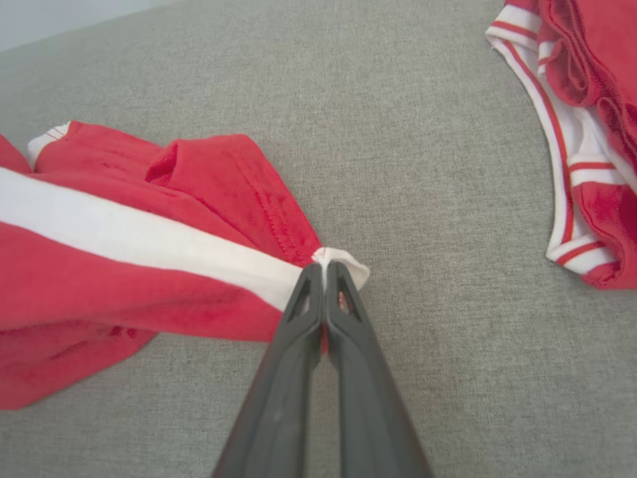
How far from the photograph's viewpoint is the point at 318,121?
0.194 metres

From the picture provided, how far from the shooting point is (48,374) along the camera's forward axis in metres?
0.152

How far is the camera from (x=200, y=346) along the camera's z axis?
0.493 ft

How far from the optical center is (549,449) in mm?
109

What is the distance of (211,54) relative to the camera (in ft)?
0.829

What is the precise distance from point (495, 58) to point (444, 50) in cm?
3.1

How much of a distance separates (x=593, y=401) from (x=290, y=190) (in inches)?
6.42

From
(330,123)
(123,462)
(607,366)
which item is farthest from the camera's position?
(330,123)

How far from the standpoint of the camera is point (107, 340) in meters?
0.156

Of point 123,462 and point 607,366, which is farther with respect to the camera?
point 123,462

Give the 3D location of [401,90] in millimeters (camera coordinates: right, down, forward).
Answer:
(49, -87, 194)

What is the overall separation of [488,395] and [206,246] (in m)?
0.122

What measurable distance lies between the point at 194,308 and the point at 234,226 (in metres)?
0.038

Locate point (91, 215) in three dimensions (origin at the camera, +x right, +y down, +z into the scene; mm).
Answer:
(-86, -9, 127)

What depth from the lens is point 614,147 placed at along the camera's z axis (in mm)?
135

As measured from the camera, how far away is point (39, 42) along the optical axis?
13.21 inches

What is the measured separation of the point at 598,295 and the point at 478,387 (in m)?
0.065

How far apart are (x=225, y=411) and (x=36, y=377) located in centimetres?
9.6

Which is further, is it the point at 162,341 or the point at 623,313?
the point at 162,341

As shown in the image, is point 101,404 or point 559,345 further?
point 101,404

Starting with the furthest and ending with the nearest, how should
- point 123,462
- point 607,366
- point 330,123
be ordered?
point 330,123 → point 123,462 → point 607,366

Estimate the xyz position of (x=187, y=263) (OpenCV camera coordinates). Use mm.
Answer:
(-46, 9, 117)

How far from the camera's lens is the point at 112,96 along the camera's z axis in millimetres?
249
